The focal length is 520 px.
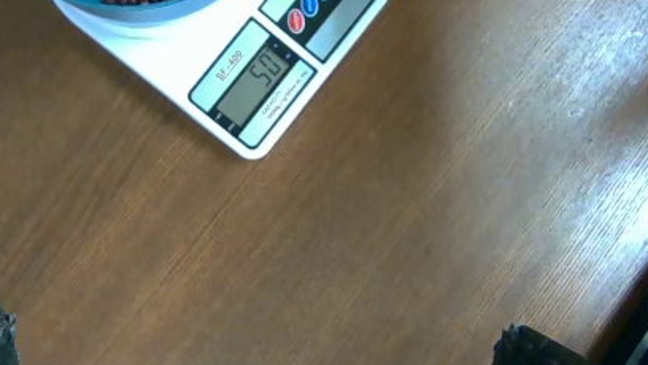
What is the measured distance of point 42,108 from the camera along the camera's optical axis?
0.324 meters

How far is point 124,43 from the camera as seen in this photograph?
31.1 cm

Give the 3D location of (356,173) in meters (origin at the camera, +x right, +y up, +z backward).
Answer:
(0.021, 0.006, -0.351)

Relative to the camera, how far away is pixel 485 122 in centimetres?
36.6

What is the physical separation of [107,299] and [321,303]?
0.458 ft

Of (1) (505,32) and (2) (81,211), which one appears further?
(1) (505,32)

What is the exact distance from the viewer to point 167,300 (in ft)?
1.075

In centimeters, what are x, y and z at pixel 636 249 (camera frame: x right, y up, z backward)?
(20.9, -4.5, -37.5)

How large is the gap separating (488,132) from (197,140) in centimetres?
19.7

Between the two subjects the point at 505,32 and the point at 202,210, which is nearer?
the point at 202,210

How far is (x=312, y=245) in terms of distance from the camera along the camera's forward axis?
343 mm

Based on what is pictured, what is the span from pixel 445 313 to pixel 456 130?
0.401ft

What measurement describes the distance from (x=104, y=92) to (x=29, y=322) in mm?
158

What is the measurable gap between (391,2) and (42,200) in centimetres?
27.3

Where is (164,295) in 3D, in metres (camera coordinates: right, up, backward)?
(-0.104, -0.074, -0.327)

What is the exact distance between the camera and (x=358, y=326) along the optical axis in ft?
1.129

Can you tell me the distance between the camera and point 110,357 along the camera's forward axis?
1.050 ft

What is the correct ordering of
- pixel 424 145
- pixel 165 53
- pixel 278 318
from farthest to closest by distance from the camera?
pixel 424 145 > pixel 278 318 > pixel 165 53

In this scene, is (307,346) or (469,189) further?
(469,189)

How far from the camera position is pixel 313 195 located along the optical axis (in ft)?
1.134

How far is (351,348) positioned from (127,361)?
0.145m

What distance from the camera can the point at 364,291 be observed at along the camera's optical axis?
34.6 centimetres

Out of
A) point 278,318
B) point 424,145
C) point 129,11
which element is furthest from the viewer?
point 424,145
